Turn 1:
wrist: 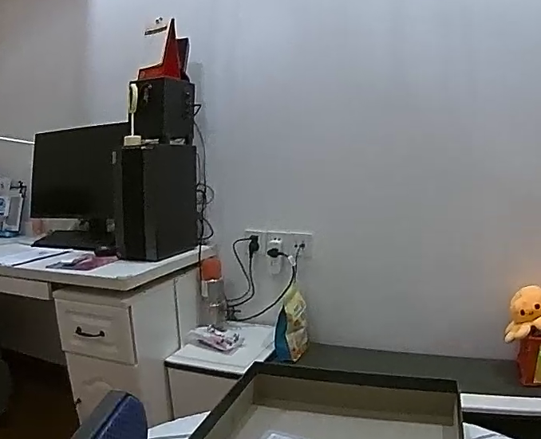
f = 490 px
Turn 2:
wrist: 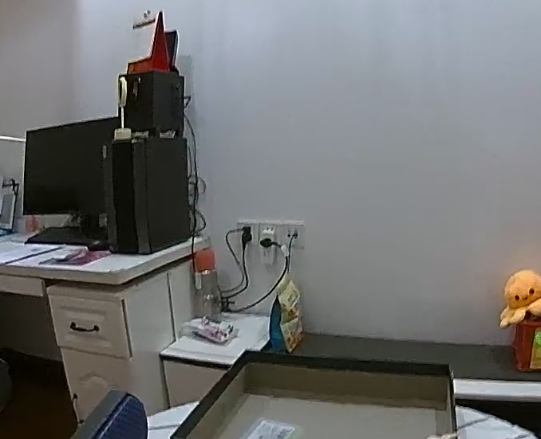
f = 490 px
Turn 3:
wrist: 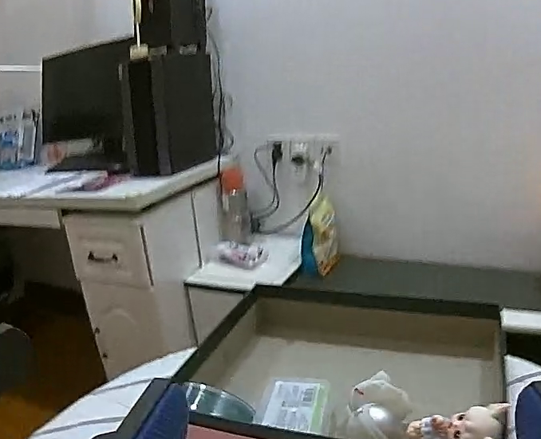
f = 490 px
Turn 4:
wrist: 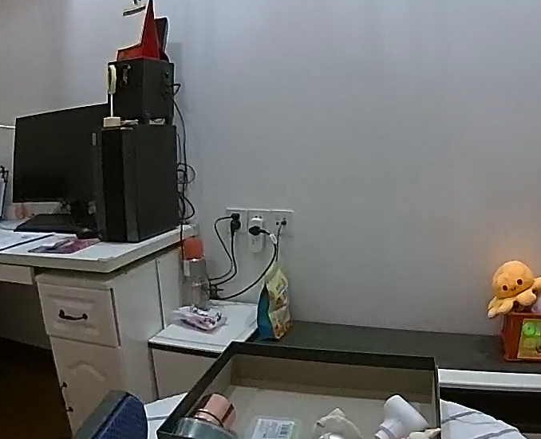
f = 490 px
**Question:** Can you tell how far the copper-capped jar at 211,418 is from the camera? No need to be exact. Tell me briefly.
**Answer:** It's roughly 0.5 m from the lens.

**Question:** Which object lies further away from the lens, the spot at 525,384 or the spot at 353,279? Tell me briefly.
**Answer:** It would be the spot at 353,279.

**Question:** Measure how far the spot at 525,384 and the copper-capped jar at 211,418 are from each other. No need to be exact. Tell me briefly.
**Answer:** Around 1.0 m.

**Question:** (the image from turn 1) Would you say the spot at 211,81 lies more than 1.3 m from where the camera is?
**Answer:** yes

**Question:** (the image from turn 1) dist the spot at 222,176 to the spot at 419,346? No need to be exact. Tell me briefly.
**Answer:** 0.9 m

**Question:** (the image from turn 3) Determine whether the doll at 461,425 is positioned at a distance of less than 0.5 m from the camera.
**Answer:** yes

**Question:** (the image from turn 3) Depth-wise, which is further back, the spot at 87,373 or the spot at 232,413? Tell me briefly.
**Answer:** The spot at 87,373 is more distant.

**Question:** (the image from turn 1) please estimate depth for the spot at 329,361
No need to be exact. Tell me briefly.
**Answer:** The spot at 329,361 sits about 1.5 m away.

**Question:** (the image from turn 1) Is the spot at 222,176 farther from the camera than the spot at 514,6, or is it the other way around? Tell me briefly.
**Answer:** The spot at 222,176 is farther.

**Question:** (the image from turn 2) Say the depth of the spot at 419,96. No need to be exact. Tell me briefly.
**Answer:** The spot at 419,96 sits about 1.5 m away.

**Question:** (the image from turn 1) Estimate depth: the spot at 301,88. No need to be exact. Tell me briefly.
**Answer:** The depth is 1.6 m.

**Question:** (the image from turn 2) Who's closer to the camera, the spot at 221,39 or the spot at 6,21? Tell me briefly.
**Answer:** The spot at 221,39, it seems.

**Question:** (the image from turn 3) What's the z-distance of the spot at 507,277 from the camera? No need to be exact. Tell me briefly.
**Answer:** It's roughly 1.3 m from the lens.

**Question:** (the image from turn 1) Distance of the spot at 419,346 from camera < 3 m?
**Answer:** yes

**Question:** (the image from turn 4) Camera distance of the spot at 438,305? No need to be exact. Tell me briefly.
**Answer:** About 1.5 m from the camera.

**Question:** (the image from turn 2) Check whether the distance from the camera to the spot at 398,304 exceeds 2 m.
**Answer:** no

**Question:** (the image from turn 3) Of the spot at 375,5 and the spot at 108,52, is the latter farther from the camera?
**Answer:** yes

